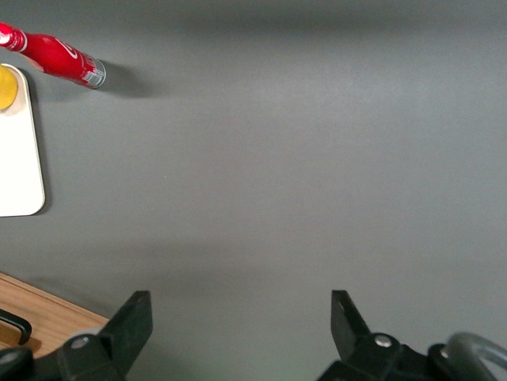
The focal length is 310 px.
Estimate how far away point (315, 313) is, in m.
0.587
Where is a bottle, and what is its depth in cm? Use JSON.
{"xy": [51, 55], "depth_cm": 39.4}
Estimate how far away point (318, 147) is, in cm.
54.8
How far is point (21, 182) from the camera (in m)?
0.553
